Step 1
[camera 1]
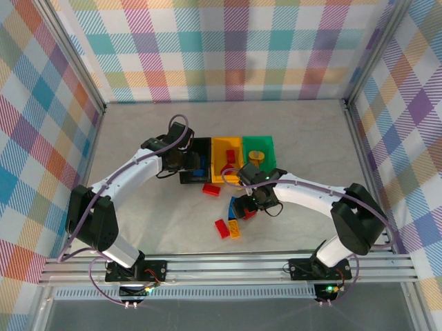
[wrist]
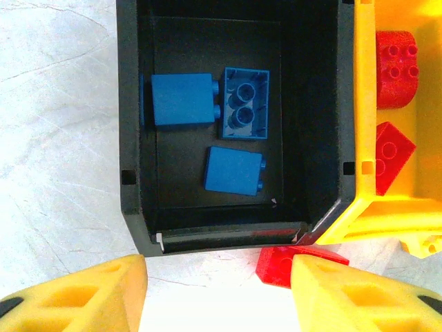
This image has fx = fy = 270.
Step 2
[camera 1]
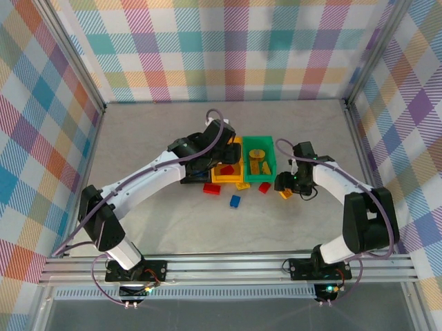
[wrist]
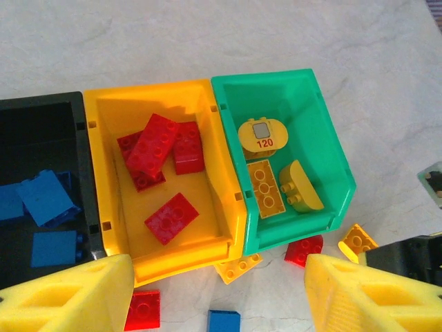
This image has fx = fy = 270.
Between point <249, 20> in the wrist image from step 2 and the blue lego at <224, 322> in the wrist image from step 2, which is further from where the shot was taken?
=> Point <249, 20> in the wrist image from step 2.
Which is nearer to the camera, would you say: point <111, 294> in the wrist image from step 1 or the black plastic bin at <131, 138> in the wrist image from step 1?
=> Point <111, 294> in the wrist image from step 1.
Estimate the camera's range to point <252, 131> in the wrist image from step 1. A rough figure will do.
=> Roughly 0.19 metres.
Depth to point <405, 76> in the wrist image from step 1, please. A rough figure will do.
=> Roughly 0.21 metres.
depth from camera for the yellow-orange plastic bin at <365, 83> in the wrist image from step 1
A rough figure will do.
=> Roughly 0.14 metres.
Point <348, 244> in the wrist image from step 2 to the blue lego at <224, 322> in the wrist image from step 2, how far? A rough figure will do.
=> Roughly 0.17 metres.
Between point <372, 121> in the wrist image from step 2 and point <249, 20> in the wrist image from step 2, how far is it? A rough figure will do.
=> Roughly 0.24 metres.
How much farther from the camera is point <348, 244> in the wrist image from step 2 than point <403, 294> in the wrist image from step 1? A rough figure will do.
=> 0.26 metres.
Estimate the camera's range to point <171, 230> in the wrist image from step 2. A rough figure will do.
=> Roughly 0.28 metres.
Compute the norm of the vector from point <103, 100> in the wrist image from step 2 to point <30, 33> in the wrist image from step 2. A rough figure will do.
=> Roughly 0.18 metres.
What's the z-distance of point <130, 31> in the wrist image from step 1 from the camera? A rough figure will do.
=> Roughly 0.12 metres.
